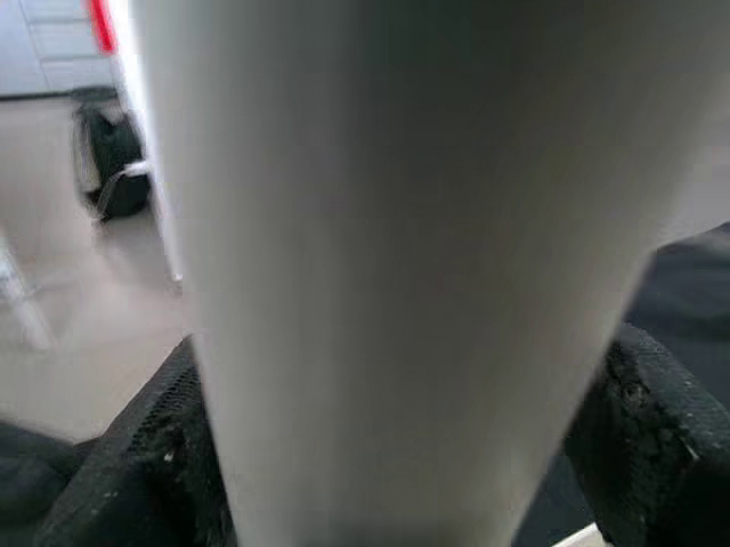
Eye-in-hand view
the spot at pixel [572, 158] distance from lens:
4.3 cm
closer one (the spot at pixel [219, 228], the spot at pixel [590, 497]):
the spot at pixel [219, 228]
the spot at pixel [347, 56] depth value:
4.1 cm
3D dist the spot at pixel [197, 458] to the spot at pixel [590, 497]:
6.0 cm
